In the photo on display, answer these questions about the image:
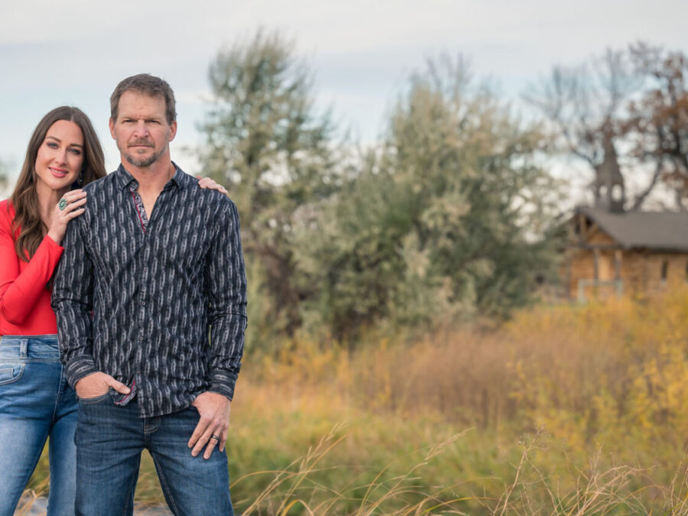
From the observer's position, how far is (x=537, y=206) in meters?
12.4

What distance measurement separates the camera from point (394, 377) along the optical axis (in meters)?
8.98

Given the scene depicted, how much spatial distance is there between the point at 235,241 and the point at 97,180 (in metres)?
0.49

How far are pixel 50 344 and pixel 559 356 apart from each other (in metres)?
6.85

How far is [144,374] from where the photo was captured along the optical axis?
2.26 metres

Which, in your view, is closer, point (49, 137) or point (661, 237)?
point (49, 137)

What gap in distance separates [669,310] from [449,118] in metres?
4.48

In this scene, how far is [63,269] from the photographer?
2.34 metres

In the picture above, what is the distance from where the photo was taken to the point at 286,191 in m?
12.7

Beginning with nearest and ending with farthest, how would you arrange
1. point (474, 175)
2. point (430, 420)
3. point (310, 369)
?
1. point (430, 420)
2. point (310, 369)
3. point (474, 175)

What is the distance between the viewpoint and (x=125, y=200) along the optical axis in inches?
94.4

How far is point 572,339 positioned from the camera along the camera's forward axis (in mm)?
9447

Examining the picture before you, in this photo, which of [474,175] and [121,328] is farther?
[474,175]

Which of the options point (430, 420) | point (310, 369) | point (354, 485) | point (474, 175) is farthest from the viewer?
point (474, 175)

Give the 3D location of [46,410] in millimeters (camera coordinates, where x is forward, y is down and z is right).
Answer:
(2617, 535, -1042)

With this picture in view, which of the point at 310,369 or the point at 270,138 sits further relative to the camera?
the point at 270,138

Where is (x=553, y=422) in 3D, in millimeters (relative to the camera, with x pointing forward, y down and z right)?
(6695, 1473, 1874)

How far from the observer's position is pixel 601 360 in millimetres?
8330

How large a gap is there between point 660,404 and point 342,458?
3227 mm

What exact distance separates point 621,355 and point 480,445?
11.1ft

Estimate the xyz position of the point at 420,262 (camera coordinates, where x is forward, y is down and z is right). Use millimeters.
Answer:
(11334, 69, 1154)

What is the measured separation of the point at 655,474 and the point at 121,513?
440 cm

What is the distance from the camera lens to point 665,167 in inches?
1000
